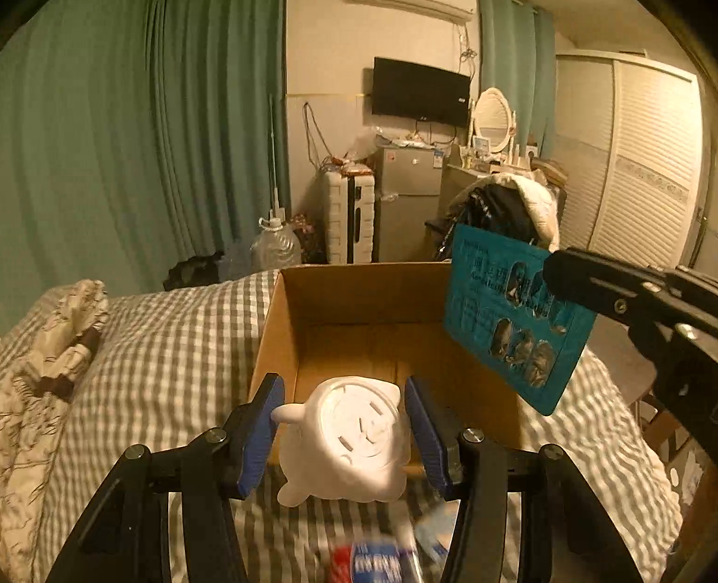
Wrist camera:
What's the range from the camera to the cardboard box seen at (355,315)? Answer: 34.1 cm.
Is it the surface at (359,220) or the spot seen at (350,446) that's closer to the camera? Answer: The spot seen at (350,446).
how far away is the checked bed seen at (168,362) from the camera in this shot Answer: 27.2 cm.
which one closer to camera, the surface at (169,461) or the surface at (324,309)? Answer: The surface at (169,461).
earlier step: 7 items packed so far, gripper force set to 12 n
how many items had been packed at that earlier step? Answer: 7 items had been packed.
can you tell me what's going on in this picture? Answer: a gripper is holding a white plastic-looking object in front of an open box on a checked bed, while another arm on the right holds a teal card.
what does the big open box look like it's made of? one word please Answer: cardboard
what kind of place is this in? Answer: it looks like a bedroom, with a bed, curtains and a wardrobe.
